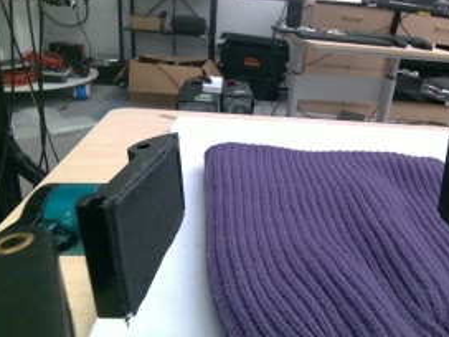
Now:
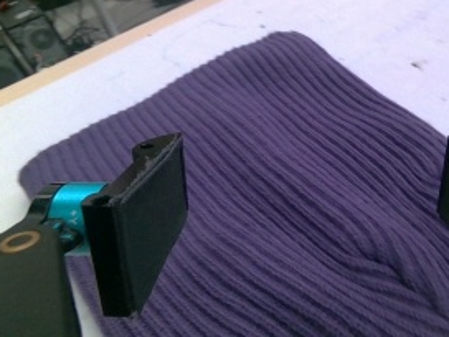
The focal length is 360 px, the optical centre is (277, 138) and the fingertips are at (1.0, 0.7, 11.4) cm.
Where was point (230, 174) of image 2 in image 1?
[349, 219]
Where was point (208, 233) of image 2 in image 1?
[313, 240]
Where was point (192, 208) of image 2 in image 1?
[308, 224]
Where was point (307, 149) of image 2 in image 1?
[422, 236]
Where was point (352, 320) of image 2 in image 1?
out of view
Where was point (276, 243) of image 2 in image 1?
[362, 271]
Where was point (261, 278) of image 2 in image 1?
[341, 278]
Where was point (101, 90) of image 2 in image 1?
[281, 134]
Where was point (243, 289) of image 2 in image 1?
[322, 279]
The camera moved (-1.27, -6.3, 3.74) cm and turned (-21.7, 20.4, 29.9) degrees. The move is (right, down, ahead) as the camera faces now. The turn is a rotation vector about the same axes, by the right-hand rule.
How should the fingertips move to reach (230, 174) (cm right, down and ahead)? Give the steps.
Same point in image 1: (349, 219)
Lens distortion: small
Corrected for the turn = (349, 219) rotated by (21.7, -20.4, -29.9) degrees = (219, 73)
Parallax in y = 73 − 174 = -101 px
Pixels from centre = 73 − 138 = -65 px
Depth = (focal length × move down − pixels from centre × move ahead) / parallax = (360 × (-6.3) − (-65) × 3.74) / (-101) = (-2268 − (-243.1)) / (-101) = -2024.9 / (-101) = 20.0 cm
Right of the camera = (x − centre x) × depth / focal length = (230 − 277) × 20.0 / 360 = -2.6 cm
Down from the camera = (y − centre y) × depth / focal length = (174 − 138) × 20.0 / 360 = 2.0 cm
From the fingertips = (right, down, depth) − fingertips = (-2.6, 2.0, 20.0) − (1.0, 0.7, 11.4) = (-3.6, 1.3, 8.6) cm
Is that point where the fingertips would close? no
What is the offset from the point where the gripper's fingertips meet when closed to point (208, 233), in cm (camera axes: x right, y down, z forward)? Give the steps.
Same point in image 1: (313, 240)
Lens distortion: small
Corrected for the turn = (313, 240) rotated by (21.7, -20.4, -29.9) degrees = (199, 108)
Parallax in y = 108 − 233 = -125 px
Pixels from centre = 108 − 138 = -30 px
Depth = (focal length × move down − pixels from centre × move ahead) / parallax = (360 × (-6.3) − (-30) × 3.74) / (-125) = (-2268 − (-112.2)) / (-125) = -2155.8 / (-125) = 17.2 cm
Right of the camera = (x − centre x) × depth / focal length = (208 − 277) × 17.2 / 360 = -3.3 cm
Down from the camera = (y − centre y) × depth / focal length = (233 − 138) × 17.2 / 360 = 4.5 cm
From the fingertips = (right, down, depth) − fingertips = (-3.3, 4.5, 17.2) − (1.0, 0.7, 11.4) = (-4.3, 3.8, 5.8) cm
Is that point where the fingertips would close? no
